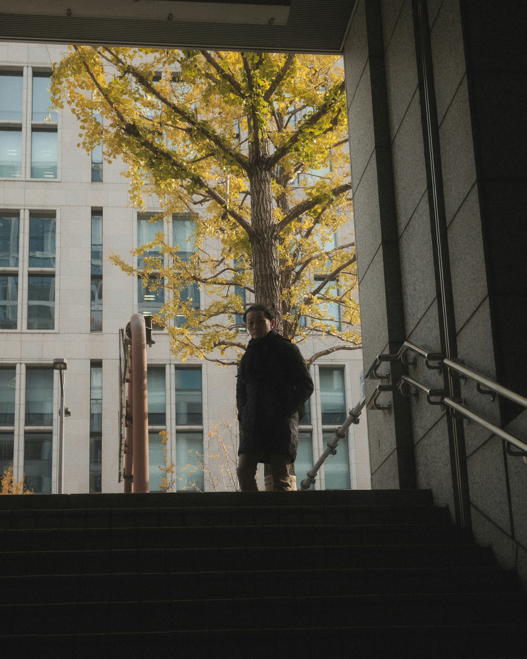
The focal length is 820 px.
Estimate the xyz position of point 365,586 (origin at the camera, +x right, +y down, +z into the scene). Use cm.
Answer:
(54, 136, 434)

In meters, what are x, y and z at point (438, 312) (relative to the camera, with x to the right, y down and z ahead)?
(1.32, -0.13, 6.18)

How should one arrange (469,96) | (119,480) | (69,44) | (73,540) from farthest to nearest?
(119,480) > (69,44) > (469,96) > (73,540)

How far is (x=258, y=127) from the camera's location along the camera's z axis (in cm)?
1149

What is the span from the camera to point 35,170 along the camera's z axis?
28719mm

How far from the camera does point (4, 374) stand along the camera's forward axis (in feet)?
86.2

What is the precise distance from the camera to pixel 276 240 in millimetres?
12156

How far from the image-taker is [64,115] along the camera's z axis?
29234 millimetres

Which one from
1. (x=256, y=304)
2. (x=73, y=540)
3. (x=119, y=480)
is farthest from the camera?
(x=119, y=480)

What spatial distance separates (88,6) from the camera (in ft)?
23.7

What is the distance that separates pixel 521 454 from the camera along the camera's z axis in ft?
15.1

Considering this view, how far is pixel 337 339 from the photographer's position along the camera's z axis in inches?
1077

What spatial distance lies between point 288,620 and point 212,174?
41.9ft

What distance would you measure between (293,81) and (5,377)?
1724cm

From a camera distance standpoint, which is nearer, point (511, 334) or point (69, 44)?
point (511, 334)

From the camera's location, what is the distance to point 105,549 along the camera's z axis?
4672 millimetres

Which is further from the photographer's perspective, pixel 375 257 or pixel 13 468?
pixel 13 468

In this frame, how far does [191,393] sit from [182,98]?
13.0 m

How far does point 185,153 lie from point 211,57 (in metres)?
1.91

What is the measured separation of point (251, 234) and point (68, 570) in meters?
7.96

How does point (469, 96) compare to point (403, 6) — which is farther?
point (403, 6)

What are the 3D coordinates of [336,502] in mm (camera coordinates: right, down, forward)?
(522, 1234, 5848)

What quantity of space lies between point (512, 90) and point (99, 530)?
403 centimetres
